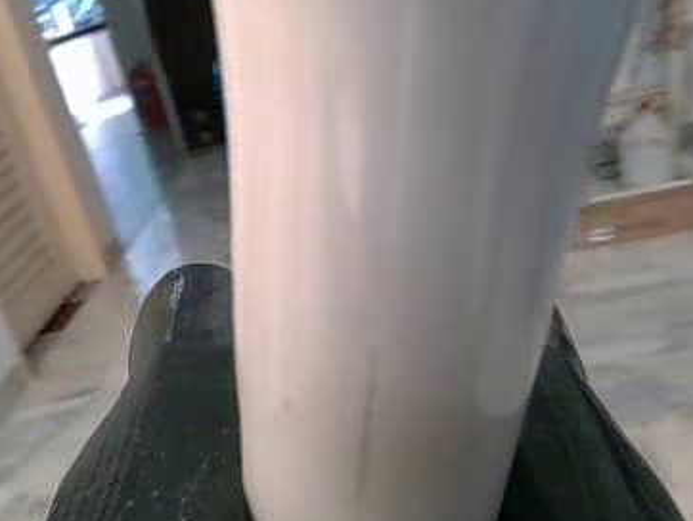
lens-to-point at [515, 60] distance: 2.1in
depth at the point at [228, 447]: 2.4in
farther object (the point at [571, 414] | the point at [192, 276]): the point at [192, 276]
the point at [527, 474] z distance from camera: 2.4in
